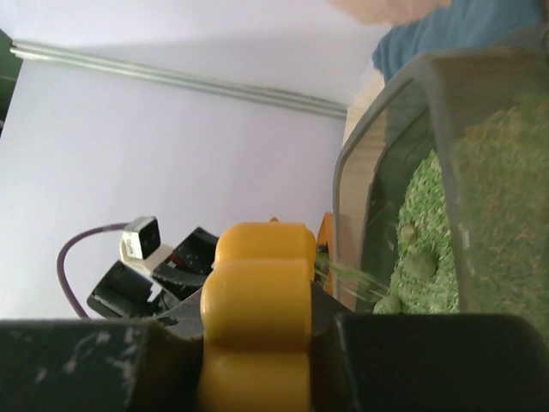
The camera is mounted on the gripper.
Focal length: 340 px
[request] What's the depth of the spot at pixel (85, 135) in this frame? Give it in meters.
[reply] 0.923
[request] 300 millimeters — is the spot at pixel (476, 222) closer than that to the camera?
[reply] yes
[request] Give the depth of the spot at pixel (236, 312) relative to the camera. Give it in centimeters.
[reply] 6.2
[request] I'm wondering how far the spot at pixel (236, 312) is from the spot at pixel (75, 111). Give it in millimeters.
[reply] 1063
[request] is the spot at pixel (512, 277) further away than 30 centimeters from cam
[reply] no
